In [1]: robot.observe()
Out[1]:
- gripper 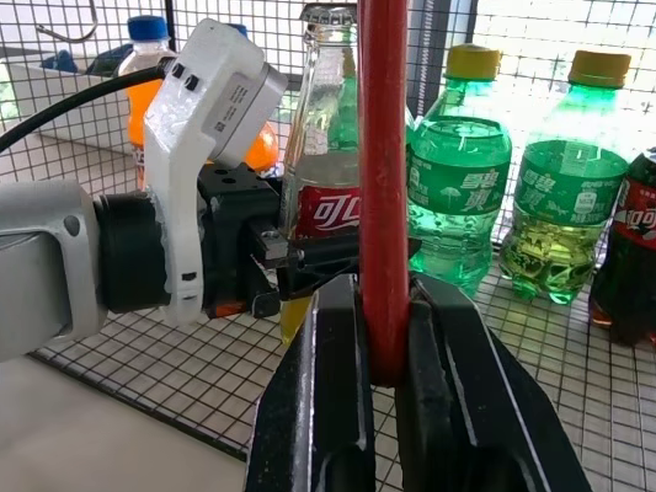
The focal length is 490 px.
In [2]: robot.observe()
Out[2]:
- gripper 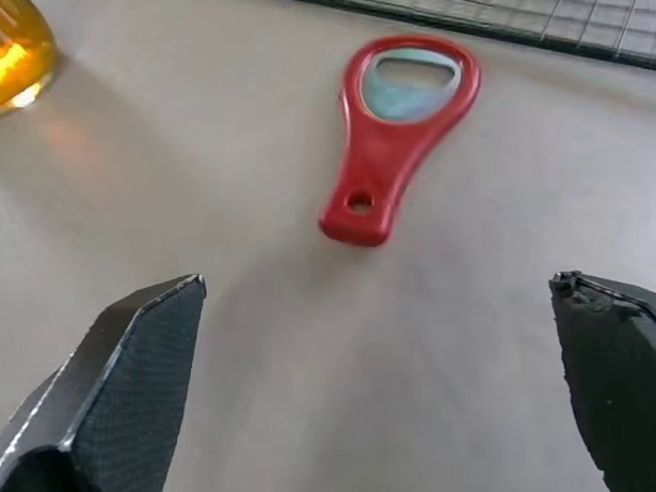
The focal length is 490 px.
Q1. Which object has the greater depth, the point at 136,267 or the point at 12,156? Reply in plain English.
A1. The point at 12,156 is further.

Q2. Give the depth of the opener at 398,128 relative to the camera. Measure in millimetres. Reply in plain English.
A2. It's about 150 mm away.

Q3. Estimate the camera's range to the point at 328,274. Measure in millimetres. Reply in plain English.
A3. It's roughly 130 mm from the lens.

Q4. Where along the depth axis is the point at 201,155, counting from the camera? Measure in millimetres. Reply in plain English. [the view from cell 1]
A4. The depth is 169 mm.

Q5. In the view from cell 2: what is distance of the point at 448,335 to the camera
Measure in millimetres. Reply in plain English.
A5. Around 117 mm.

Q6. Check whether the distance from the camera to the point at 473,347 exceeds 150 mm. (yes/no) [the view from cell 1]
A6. No

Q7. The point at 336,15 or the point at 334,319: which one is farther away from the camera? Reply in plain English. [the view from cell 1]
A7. It would be the point at 336,15.

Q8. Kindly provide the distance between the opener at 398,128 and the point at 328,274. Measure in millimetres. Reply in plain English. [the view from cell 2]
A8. Roughly 53 mm in a straight line.

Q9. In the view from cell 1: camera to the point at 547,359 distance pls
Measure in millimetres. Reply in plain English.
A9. Maybe 282 mm.

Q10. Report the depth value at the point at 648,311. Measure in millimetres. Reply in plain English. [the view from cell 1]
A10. It's roughly 284 mm from the lens.

